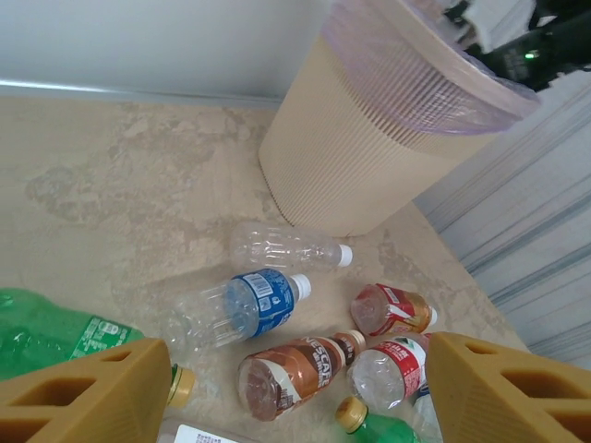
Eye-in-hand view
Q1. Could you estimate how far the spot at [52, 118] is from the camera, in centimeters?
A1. It's 42.6 cm away.

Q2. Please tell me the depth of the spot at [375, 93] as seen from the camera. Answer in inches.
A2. Maybe 15.1 in.

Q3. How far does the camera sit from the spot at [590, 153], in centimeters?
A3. Depth: 60.8 cm.

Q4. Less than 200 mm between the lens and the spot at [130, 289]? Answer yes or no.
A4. no

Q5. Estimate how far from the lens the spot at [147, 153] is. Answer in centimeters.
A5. Approximately 46.9 cm.

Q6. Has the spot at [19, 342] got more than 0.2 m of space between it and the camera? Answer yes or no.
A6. yes

